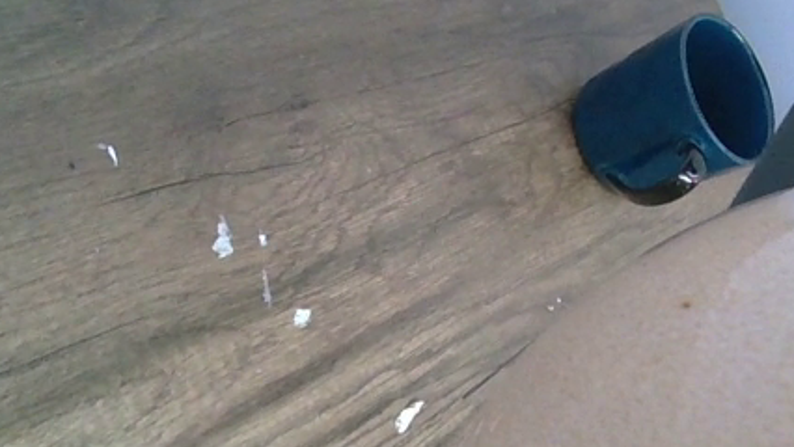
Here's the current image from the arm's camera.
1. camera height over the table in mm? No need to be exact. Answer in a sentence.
The camera is 277 mm above the table.
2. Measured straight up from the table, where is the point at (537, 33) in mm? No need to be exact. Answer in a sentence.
Measured up from the table, the point at (537, 33) is at 0 mm.
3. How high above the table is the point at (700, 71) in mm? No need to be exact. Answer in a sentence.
Measured up from the table, the point at (700, 71) is at 56 mm.
